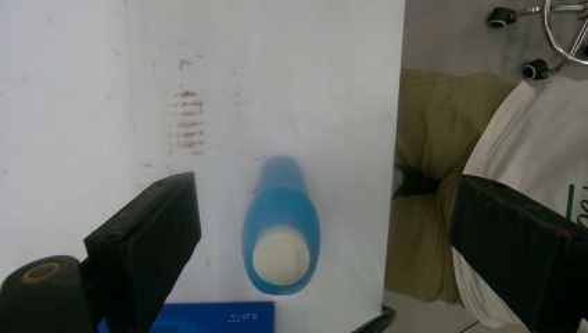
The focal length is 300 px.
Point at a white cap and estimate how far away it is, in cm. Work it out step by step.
Pixel: (280, 253)
Endpoints: (280, 226), (280, 285)
Size in pixels = 285 − 226 = 59 px
Real size ≈ 3.3 cm
Depth = focal length × real size ÷ size in pixels = 300 × 3.3 ÷ 59 = 16.8 cm
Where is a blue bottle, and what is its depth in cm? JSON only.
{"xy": [280, 225], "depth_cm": 17.7}
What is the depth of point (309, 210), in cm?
19.6
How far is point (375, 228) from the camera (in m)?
0.370
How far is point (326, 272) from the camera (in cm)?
37.7
